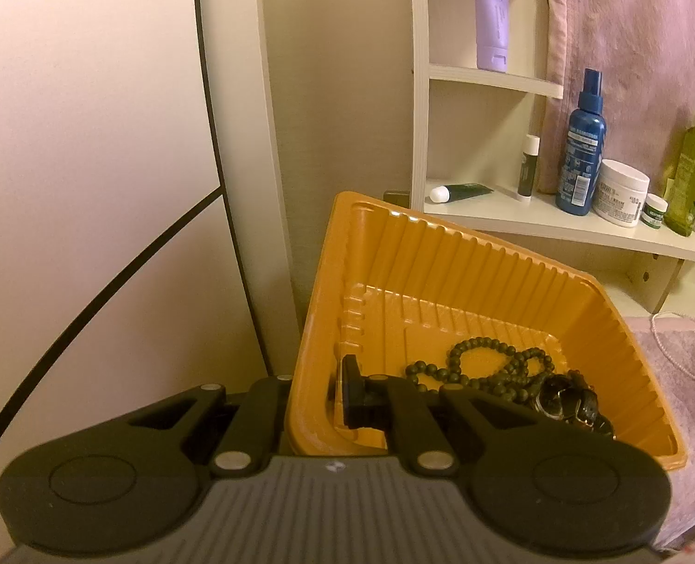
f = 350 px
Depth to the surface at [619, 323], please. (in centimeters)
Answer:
around 24.3 cm
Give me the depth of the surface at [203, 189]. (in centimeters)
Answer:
around 34.5 cm
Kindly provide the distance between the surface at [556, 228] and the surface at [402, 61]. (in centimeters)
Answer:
around 24.0 cm
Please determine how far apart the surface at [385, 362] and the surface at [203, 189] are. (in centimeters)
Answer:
around 26.5 cm
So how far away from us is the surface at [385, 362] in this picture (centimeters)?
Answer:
around 24.0 cm
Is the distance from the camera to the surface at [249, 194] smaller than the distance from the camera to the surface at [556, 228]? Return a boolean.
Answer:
false
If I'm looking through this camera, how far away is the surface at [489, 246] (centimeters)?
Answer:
around 28.9 cm
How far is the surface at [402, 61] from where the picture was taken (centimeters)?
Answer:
around 31.8 cm
